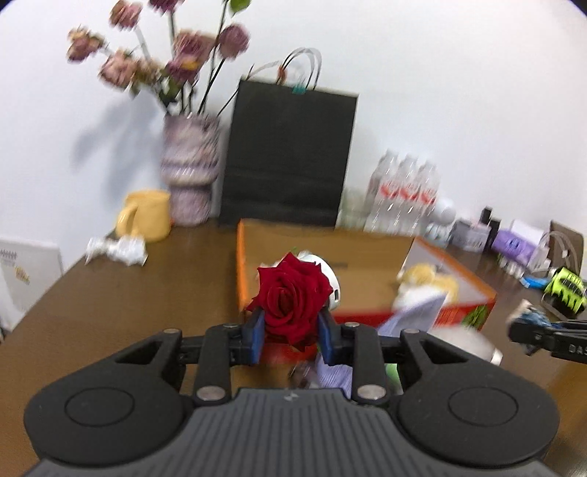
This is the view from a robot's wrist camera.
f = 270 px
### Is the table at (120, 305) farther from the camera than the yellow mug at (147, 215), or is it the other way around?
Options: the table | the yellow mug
the yellow mug

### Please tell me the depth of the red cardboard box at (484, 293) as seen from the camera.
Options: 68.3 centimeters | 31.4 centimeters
31.4 centimeters

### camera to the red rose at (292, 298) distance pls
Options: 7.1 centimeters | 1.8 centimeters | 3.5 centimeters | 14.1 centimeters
14.1 centimeters

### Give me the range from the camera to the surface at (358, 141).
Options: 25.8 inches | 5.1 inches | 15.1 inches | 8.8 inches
25.8 inches

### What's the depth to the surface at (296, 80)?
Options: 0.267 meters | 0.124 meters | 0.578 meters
0.578 meters

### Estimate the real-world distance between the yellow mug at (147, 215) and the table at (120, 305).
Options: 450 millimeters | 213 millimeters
213 millimeters

